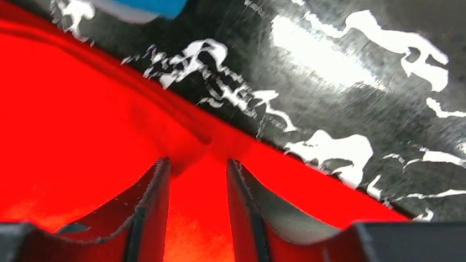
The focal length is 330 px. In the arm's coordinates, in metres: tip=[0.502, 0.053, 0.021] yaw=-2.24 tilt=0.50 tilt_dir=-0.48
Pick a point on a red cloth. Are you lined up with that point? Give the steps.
Red cloth: at (45, 128)
Going straight down, the gripper lands at: (199, 160)
Offset right in the picture ≈ -0.072 m
Offset up in the picture ≈ 0.016 m
Picture right, in the arm's axes = (cos(yaw), sin(yaw)) = (cos(-2.24), sin(-2.24)) = (-0.620, -0.784)
Picture up, in the arm's axes = (-sin(yaw), cos(yaw)) = (0.784, -0.620)
Move = offset right × picture right + offset up × picture up = -0.072 × (-0.620, -0.784) + 0.016 × (0.784, -0.620) = (0.057, 0.047) m
Goal = tip + move = (0.502, 0.053) + (0.057, 0.047) = (0.559, 0.100) m
Length of the move = √(0.057² + 0.047²) = 0.074 m
Lined up (within 0.02 m)? 0.074 ≥ 0.02, so no
